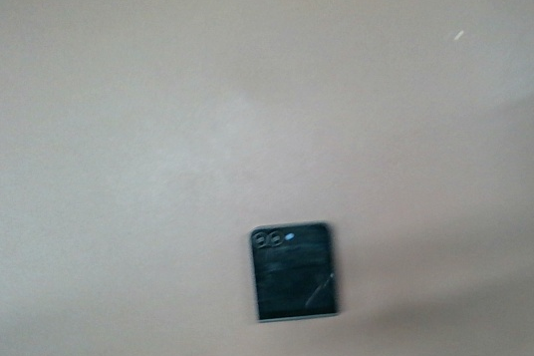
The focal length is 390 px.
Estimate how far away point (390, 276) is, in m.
0.35
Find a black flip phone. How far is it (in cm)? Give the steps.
Pixel: (295, 283)
Edges: (289, 224), (298, 318)
Size in pixels = sqrt((298 - 289)**2 + (318 - 224)**2) = 94 px
True size ~ 8.5 cm
Depth = focal length * true size / size in pixels = 390 * 8.5 / 94 = 35.3 cm
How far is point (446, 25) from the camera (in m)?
0.33
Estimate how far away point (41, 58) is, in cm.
33.0
